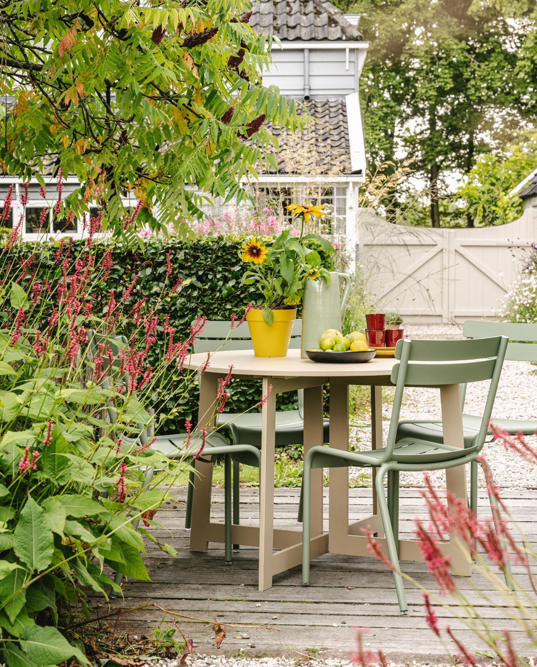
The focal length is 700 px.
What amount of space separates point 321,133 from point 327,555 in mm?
9163

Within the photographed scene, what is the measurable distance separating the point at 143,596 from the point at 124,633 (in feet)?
1.30

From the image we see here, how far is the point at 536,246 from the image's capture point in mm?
10273

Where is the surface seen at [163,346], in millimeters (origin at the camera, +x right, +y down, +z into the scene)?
(-733, 90, 4938)

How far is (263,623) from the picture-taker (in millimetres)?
2566

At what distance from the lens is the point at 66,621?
2299 millimetres

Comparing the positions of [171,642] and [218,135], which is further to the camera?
[218,135]

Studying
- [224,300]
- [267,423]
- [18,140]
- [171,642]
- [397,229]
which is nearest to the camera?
[171,642]

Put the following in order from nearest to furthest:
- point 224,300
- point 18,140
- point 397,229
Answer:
point 18,140
point 224,300
point 397,229

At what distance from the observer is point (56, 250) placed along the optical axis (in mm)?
5234

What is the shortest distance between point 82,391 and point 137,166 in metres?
1.52

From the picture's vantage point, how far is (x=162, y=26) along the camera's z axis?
2779 mm

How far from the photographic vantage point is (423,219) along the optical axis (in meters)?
22.9

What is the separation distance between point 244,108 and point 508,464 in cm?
327

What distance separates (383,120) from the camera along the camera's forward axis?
22750 mm

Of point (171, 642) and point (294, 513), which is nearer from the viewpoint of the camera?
point (171, 642)

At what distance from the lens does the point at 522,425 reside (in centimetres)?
343

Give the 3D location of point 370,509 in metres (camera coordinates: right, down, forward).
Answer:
(0.57, 1.00, 3.98)

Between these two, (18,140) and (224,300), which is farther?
(224,300)

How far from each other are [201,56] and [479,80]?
21546 millimetres

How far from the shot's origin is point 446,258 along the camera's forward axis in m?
13.9

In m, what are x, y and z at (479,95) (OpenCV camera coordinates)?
(6.67, -7.53, 22.27)

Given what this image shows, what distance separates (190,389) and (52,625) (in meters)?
2.95
